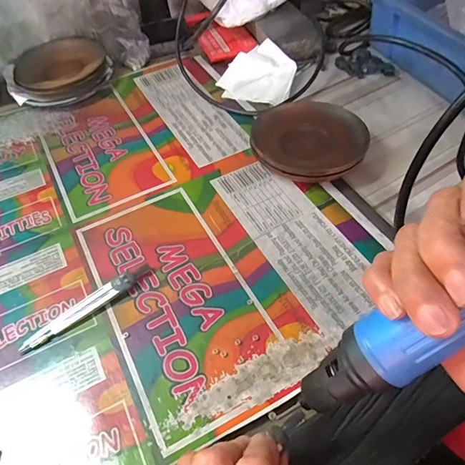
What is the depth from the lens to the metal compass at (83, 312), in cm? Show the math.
Opposite edges: (18, 350), (149, 266)
True span across the line of sight ≈ 12.4 cm
Span in the image = √((149 − 18)² + (350 − 266)²) = 156 px
Focal length ≈ 410 px
Depth = focal length × true span / span in the image = 410 × 12.4 / 156 = 32.6 cm
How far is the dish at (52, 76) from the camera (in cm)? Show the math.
Opposite edges: (6, 87), (113, 62)
True span across the line of sight ≈ 14.6 cm
Span in the image = √((113 − 6)² + (87 − 62)²) = 110 px
Depth = focal length × true span / span in the image = 410 × 14.6 / 110 = 54.4 cm
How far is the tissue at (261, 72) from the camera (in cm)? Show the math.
Opposite edges: (273, 42), (223, 97)
True span across the line of sight ≈ 9.5 cm
Span in the image = √((273 − 223)² + (97 − 42)²) = 74 px
Depth = focal length × true span / span in the image = 410 × 9.5 / 74 = 52.6 cm
